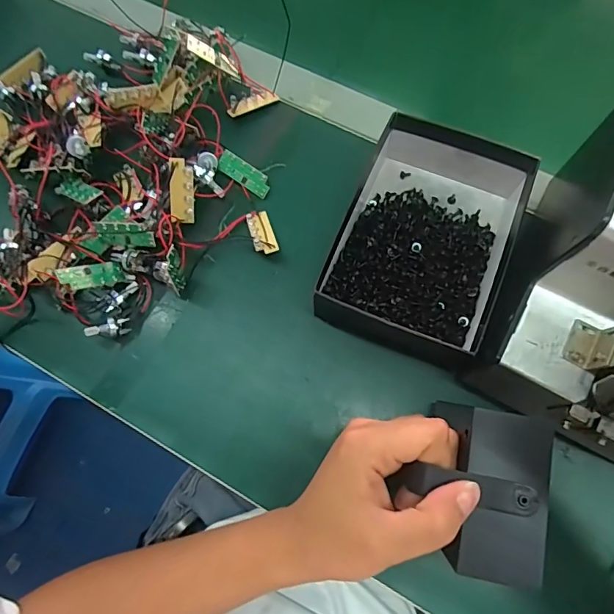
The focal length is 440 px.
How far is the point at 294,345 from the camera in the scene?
331 millimetres

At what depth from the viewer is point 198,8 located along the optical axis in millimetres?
848

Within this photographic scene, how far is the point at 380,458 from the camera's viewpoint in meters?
0.217

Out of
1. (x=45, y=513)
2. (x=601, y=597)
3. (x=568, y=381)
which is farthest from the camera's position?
(x=45, y=513)

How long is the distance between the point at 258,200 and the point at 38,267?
174 millimetres

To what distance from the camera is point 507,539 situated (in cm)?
21.2

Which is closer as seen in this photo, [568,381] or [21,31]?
[568,381]

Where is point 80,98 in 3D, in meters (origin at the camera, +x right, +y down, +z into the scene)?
(-0.193, -0.178, 0.375)

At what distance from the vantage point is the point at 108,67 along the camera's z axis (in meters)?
0.406

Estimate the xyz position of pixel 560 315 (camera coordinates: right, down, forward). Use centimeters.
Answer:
(14.4, 0.5, 25.0)

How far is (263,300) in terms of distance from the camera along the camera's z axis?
1.125 feet

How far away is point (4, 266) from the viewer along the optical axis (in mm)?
317

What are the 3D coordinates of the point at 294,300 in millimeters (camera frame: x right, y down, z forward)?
(-10, -5, 343)

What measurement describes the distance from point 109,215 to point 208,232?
74mm

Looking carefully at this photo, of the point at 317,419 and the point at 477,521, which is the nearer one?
the point at 477,521

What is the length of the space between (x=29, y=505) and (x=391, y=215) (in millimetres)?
1066

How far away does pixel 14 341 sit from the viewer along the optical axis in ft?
1.109

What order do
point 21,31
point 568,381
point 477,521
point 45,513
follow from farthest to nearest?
point 45,513 > point 21,31 > point 568,381 > point 477,521

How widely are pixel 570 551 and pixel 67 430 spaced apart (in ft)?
3.286

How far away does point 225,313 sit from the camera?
1.118 feet

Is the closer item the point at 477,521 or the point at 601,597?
the point at 477,521

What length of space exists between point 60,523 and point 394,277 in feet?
3.497

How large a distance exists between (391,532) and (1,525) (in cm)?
112.1
